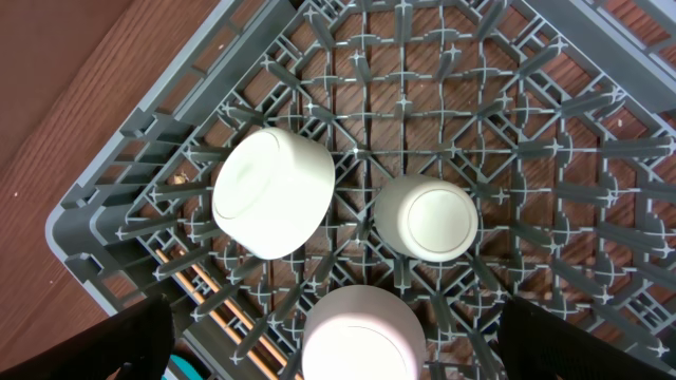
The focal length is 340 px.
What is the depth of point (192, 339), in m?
0.354
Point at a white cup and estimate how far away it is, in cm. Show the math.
Pixel: (273, 190)
Edge pixels: (245, 246), (300, 136)
Apparent size = sqrt((300 - 245)^2 + (246 - 136)^2) = 123 px
Actual size: about 10.2 cm
Distance = focal length * actual size / apparent size = 340 * 10.2 / 123 = 28.2 cm
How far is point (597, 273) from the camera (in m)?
0.336
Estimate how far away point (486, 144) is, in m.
0.344
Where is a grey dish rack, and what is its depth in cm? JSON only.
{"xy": [130, 216], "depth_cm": 40.4}
